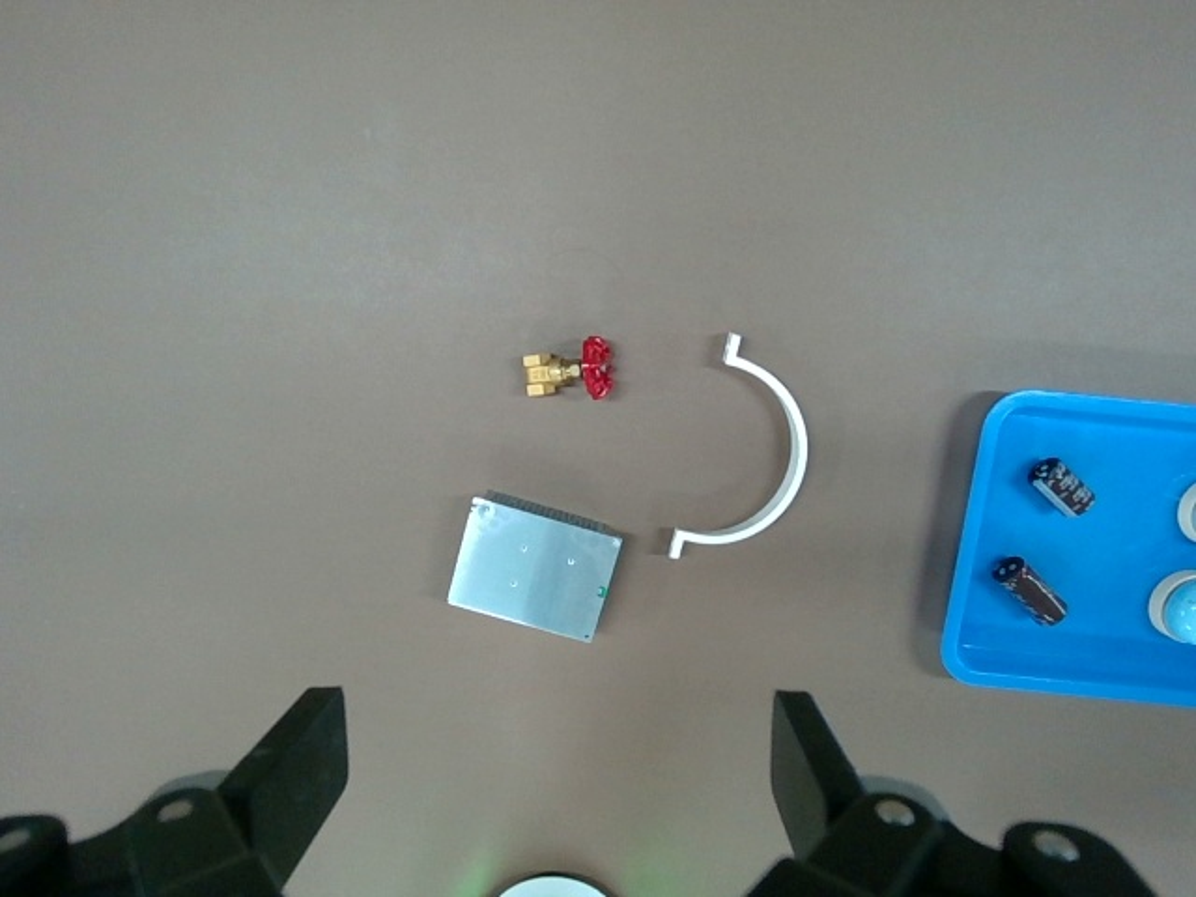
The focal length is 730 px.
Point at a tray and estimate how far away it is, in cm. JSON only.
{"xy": [1131, 447], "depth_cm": 62.7}
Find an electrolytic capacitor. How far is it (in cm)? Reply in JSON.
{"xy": [1015, 574], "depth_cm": 62.1}
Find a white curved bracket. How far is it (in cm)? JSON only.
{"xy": [798, 440], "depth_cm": 60.8}
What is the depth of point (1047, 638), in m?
0.655
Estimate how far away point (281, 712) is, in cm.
68.1
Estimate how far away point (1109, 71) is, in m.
0.580
